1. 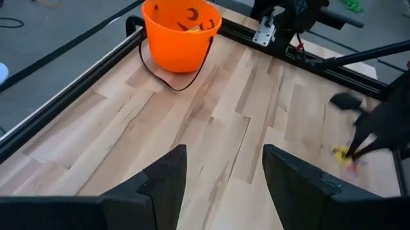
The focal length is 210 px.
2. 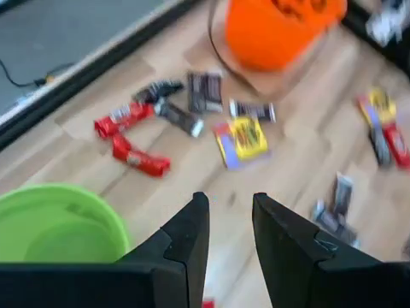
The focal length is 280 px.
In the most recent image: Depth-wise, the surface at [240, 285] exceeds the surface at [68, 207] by 67 mm.
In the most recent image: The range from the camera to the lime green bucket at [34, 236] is 309 mm.
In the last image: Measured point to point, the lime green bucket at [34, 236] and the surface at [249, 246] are 271 mm apart.
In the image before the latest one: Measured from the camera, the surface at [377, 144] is 352 mm away.
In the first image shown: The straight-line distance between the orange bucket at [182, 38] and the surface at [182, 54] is 43 mm.
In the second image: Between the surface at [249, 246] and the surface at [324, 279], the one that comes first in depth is the surface at [324, 279].
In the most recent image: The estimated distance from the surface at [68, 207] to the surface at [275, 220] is 285 mm.
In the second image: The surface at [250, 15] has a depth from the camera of 406 mm.
